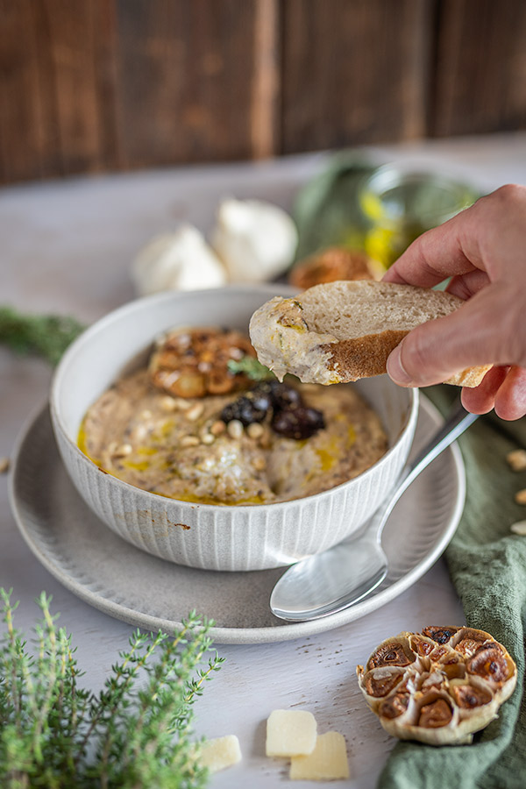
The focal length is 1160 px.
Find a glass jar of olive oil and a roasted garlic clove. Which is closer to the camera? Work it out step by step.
Glass jar of olive oil: pixel (407, 207), depth ≈ 74.8 cm
Roasted garlic clove: pixel (437, 684), depth ≈ 43.6 cm
Depths: 43.6 < 74.8
Closer to the camera: roasted garlic clove
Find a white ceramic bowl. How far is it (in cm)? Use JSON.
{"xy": [211, 522], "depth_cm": 45.9}
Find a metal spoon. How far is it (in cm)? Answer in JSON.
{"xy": [354, 553], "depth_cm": 49.9}
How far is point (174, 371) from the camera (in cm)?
56.7
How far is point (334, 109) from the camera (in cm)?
88.0
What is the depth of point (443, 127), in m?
0.912
